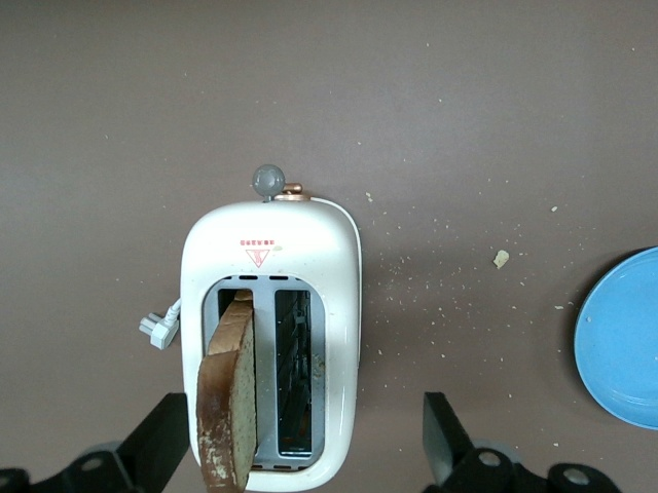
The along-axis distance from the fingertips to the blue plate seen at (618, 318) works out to 25.8 cm.
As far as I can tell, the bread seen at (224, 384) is 22.3 cm from the camera.
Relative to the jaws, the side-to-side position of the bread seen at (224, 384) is 5.0 cm to the left.
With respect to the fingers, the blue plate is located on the right.
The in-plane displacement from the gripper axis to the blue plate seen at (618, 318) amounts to 31.7 cm to the right and 3.3 cm down.
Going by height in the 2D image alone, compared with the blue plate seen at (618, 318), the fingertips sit lower.
